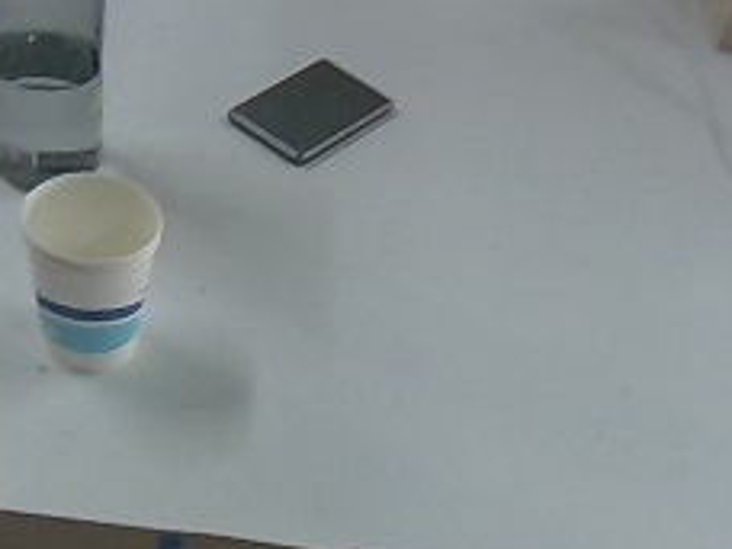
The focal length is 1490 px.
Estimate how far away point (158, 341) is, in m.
0.86
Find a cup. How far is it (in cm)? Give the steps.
Pixel: (94, 223)
Edges: (93, 171), (93, 370)
Apparent size = 370 - 171 = 199 px
Physical size ≈ 10.9 cm
Distance = focal length · physical size / apparent size = 1490 · 10.9 / 199 = 81.6 cm
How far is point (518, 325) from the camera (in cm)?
95.1
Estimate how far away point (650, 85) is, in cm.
117.3
